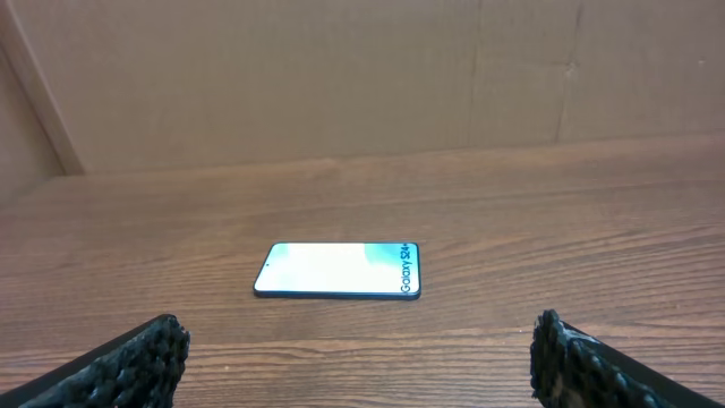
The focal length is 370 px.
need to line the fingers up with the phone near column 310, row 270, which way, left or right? Left.
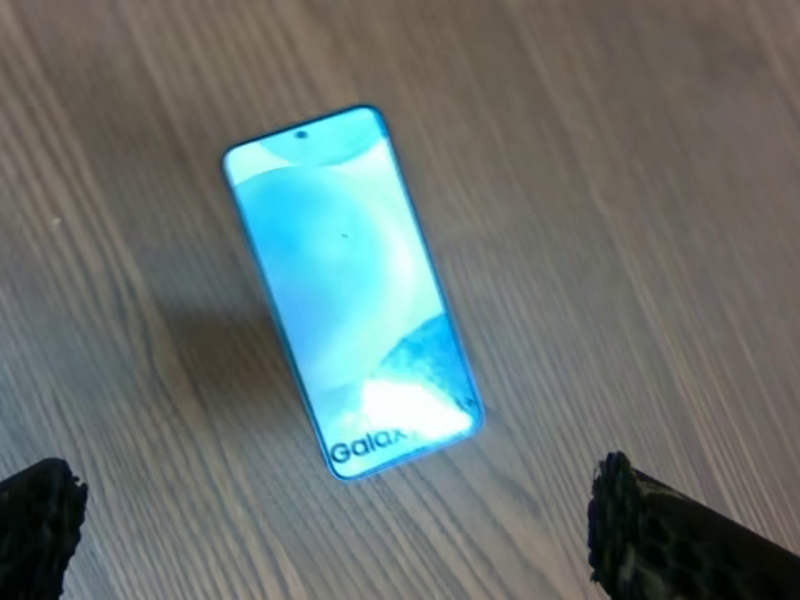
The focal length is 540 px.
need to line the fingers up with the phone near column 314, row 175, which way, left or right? Left.
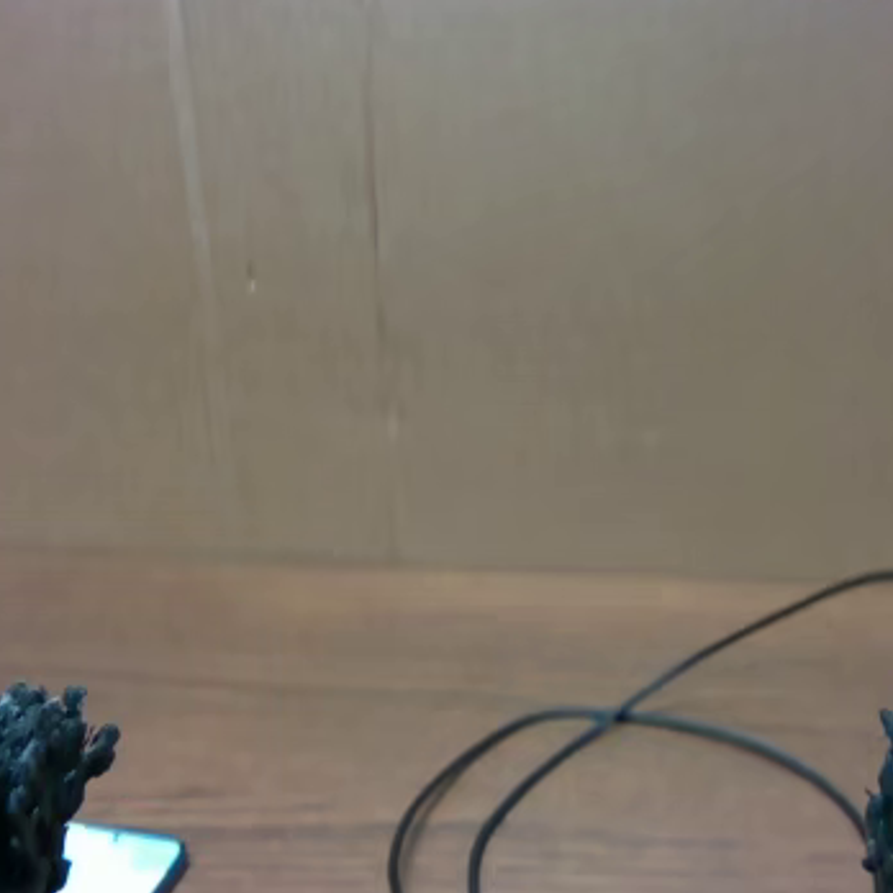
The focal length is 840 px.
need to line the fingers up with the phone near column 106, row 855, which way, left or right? Left.
